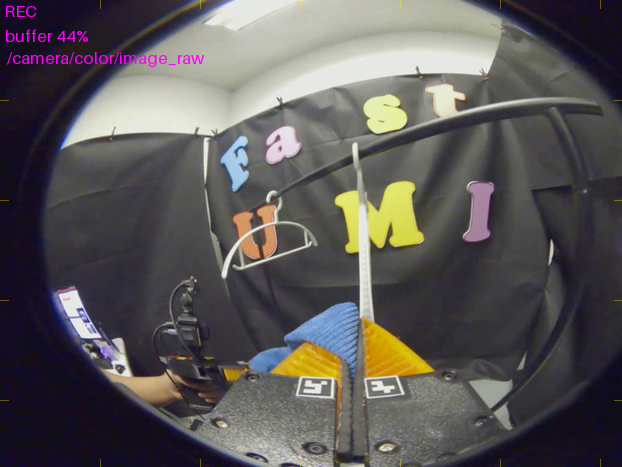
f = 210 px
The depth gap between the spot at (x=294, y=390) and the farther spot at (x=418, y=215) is 30.0 in.
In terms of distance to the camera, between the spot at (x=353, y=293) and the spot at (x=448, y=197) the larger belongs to the spot at (x=353, y=293).
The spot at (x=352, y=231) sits 37.5 in from the camera.
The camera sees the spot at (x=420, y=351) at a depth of 35.9 in.
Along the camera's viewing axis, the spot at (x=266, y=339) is 40.9 in out.
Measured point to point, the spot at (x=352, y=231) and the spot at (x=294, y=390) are 36.5 in apart.
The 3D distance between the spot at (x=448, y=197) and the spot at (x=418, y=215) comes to 6.5 in.
